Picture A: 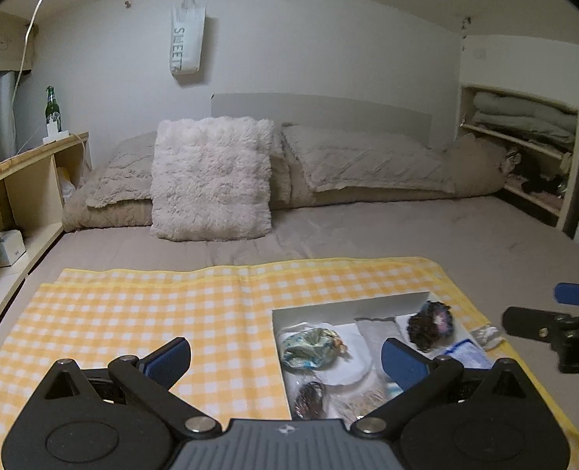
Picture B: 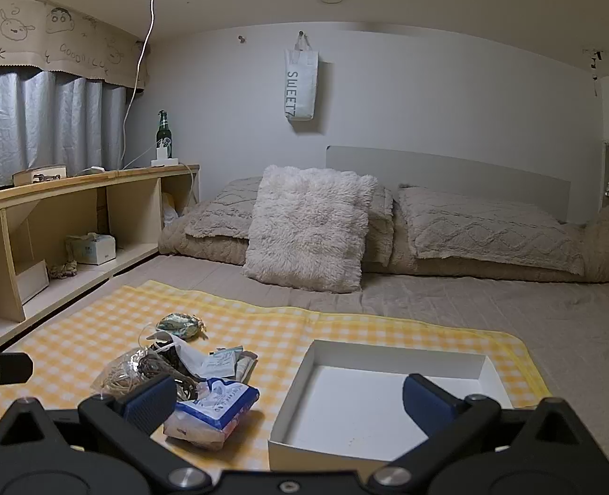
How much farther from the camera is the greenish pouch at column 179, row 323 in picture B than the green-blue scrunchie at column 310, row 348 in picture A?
27.3 centimeters

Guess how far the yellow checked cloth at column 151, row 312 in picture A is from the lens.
50.5 centimeters

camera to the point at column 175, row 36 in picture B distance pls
134.9 centimeters

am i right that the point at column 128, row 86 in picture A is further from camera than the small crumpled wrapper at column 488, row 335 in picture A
yes

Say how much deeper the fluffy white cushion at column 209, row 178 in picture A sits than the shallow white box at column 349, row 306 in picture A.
27.3 centimeters

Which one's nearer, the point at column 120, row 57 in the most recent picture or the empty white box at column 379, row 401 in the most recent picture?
the empty white box at column 379, row 401 in the most recent picture

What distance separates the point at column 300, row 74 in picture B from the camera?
126.1 centimeters

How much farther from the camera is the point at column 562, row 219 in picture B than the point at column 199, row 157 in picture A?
56.8 centimeters

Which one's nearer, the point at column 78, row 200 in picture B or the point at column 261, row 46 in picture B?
the point at column 78, row 200 in picture B

